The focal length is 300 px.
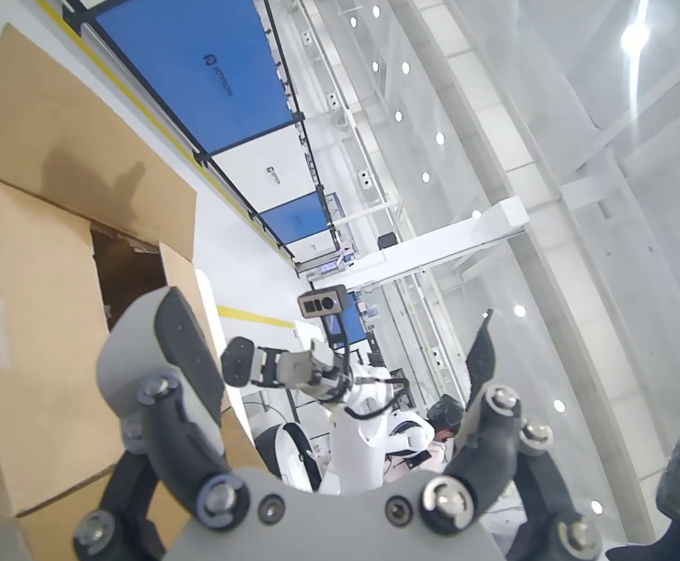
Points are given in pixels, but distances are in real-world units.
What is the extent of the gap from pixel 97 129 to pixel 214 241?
277.5cm

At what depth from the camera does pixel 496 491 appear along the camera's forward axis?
61 millimetres

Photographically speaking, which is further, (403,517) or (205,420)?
(205,420)

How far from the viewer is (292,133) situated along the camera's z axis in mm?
3219

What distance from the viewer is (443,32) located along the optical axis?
4848 millimetres

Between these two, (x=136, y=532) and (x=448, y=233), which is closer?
(x=136, y=532)

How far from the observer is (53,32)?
1516 mm

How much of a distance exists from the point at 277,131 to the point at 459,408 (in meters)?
3.02

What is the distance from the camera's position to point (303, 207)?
4701 millimetres

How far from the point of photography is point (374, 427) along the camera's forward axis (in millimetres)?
463

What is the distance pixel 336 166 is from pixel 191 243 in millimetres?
6267

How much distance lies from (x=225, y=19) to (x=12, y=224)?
8.253 ft

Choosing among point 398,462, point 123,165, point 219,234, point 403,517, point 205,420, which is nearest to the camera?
point 403,517

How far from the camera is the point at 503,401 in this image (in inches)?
3.08

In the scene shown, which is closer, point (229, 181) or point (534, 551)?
point (534, 551)

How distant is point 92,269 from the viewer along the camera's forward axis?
274 millimetres

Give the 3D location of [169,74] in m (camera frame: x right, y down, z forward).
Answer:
(-1.275, -1.534, 2.224)

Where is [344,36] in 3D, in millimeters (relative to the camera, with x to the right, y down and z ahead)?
(80, -5078, 6355)

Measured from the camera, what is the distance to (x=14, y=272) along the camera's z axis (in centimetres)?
20.0

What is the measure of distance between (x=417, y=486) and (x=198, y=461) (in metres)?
0.05

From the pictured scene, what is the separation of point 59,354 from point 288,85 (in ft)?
9.97

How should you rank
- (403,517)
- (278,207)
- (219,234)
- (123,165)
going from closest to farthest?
(403,517) → (123,165) → (219,234) → (278,207)

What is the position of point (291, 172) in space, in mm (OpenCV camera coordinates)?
(-602, -1359, 3852)
